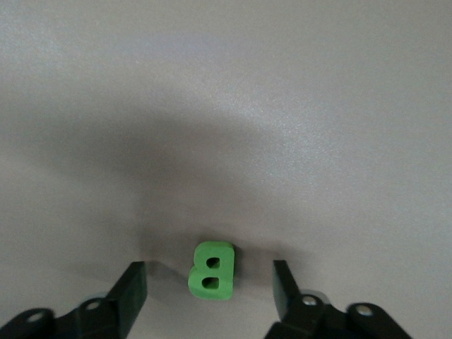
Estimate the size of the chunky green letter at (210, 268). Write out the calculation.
Actual size: about 3.2 cm
Opposite edges: (209, 299), (212, 242)
Apparent size = sqrt((212 - 209)^2 + (299 - 242)^2) = 57 px
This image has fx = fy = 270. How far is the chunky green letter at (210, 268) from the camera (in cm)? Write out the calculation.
Distance = focal length * actual size / apparent size = 270 * 3.2 / 57 = 15.2 cm
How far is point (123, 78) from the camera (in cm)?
14.1
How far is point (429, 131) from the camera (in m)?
0.152
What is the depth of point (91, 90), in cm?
14.1
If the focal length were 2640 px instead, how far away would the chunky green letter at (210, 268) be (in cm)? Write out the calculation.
Distance = focal length * actual size / apparent size = 2640 * 3.2 / 57 = 148.2 cm
